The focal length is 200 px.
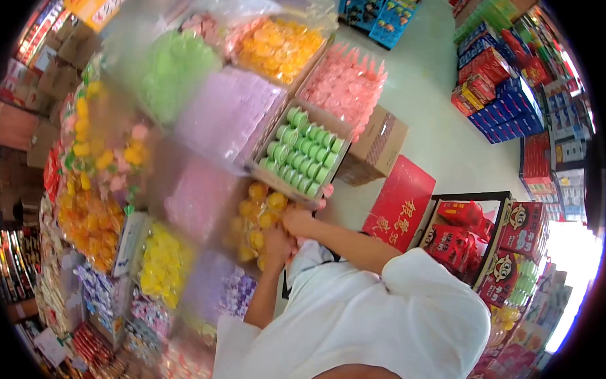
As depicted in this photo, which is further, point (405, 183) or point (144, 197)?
point (405, 183)

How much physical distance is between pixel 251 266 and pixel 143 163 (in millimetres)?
562

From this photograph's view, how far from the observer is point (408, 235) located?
1497 mm

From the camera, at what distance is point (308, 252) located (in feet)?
1.918

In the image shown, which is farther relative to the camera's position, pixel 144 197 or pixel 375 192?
pixel 375 192

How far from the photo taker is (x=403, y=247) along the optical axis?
4.970 ft

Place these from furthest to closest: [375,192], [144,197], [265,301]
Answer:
1. [375,192]
2. [144,197]
3. [265,301]

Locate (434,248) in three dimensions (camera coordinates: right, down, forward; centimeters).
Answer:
(95.7, 42.9, 120.2)

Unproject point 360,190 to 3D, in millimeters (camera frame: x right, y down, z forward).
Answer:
(416, 10, 1423)

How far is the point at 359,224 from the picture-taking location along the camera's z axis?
4.673ft

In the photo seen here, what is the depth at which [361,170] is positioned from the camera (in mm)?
1007

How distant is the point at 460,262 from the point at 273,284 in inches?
52.01

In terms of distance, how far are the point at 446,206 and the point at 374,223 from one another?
611mm

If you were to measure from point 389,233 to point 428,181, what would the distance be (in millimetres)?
603

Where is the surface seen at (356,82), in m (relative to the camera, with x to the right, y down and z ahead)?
(0.225, -0.433, 0.727)

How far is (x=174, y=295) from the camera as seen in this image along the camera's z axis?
546mm

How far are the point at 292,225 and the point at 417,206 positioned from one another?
138.8 cm

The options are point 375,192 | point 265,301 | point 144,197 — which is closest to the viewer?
point 265,301

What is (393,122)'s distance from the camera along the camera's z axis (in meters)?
0.894

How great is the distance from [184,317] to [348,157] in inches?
42.65

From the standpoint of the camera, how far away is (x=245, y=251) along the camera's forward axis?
2.189 ft

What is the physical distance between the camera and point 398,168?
1.519 metres
